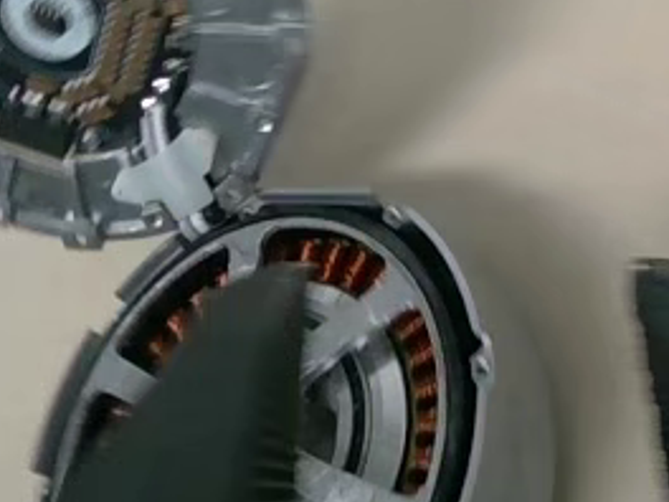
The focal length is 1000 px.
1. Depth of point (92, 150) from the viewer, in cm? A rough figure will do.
18
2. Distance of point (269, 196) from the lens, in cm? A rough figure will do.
18
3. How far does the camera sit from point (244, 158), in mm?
177
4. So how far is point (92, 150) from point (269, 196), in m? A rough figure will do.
0.03
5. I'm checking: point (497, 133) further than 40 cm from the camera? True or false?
False.
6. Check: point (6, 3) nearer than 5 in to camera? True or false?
False.
